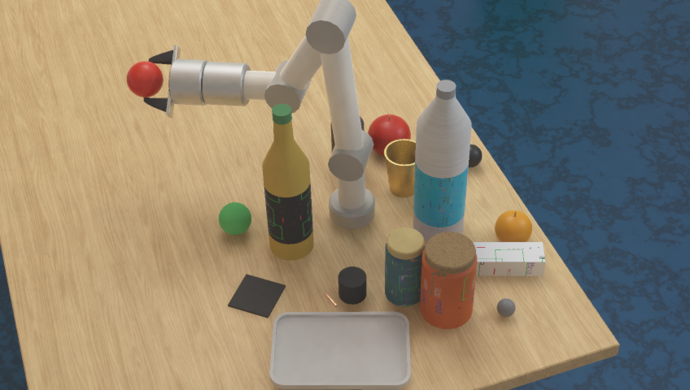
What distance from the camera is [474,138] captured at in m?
2.11

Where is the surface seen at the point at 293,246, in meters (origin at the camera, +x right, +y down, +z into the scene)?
(-0.087, 0.087, 1.873)

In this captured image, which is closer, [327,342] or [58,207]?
[327,342]

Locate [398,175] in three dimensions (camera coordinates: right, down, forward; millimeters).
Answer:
(93, -35, 1954)

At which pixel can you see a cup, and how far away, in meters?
(401, 166), 1.934 meters

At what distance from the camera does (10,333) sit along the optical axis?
2895 millimetres

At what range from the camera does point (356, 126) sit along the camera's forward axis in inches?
71.37

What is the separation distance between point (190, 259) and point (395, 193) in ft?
1.25

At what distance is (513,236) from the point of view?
1.87m

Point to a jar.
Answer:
[447, 279]

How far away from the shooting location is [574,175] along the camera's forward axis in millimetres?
3283

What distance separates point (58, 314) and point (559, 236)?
65.81 inches

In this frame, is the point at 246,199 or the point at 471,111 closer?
the point at 246,199

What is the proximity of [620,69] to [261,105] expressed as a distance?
1806 millimetres

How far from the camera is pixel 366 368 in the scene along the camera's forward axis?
1.73 meters

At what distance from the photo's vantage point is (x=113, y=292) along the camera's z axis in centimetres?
185.3

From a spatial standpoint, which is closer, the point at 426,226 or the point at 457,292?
the point at 457,292

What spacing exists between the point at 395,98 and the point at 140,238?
586 mm

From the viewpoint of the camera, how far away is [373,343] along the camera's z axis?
176.2 cm
